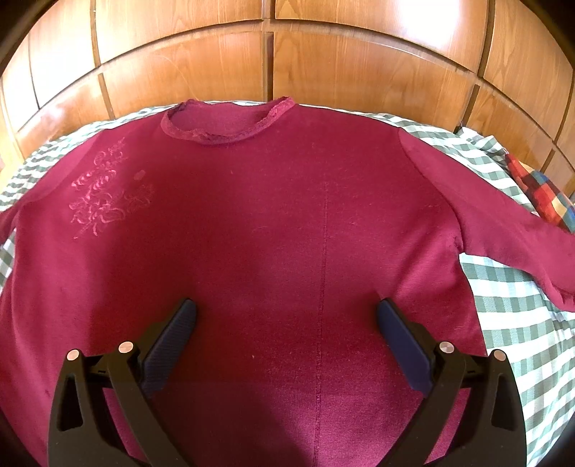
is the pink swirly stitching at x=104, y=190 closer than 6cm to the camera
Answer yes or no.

no

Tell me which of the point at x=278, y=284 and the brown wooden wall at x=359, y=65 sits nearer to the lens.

the point at x=278, y=284

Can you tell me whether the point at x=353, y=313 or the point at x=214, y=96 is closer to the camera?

the point at x=353, y=313

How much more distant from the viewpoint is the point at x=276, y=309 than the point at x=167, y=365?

3.2cm

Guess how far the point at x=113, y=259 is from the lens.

11.0cm

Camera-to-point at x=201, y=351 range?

8.8cm

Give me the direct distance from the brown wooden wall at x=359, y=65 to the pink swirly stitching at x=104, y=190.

39.5cm

